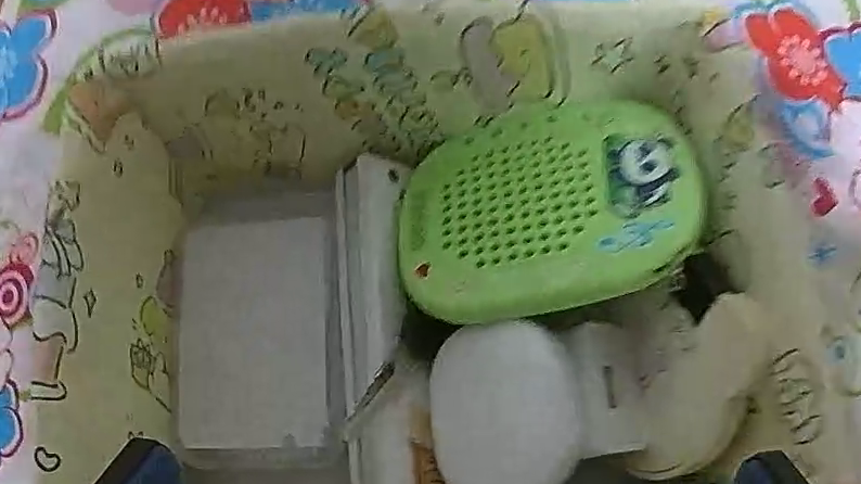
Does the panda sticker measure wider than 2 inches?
No.
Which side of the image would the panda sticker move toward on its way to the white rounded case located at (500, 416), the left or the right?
left
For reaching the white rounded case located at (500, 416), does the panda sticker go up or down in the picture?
down
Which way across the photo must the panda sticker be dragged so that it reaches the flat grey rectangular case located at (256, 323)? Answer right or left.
left
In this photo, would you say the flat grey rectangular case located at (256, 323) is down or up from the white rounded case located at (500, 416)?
up
